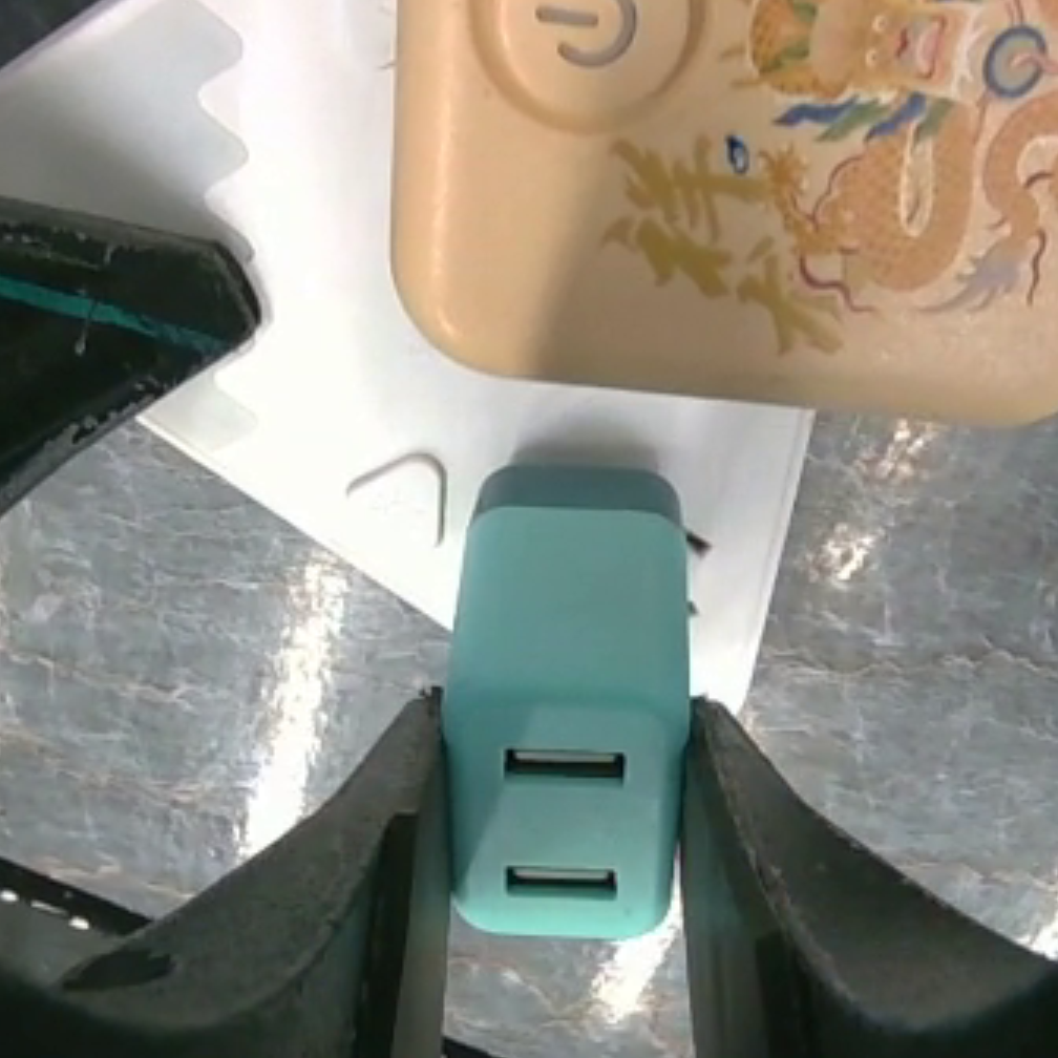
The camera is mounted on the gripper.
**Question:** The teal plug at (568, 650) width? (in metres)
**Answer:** Roughly 0.025m.

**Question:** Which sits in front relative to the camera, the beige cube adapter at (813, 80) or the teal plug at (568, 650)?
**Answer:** The beige cube adapter.

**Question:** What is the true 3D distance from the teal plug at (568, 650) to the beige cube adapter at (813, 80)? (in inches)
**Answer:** Roughly 2.4in.

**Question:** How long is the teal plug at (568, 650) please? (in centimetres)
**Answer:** Roughly 5.6cm.

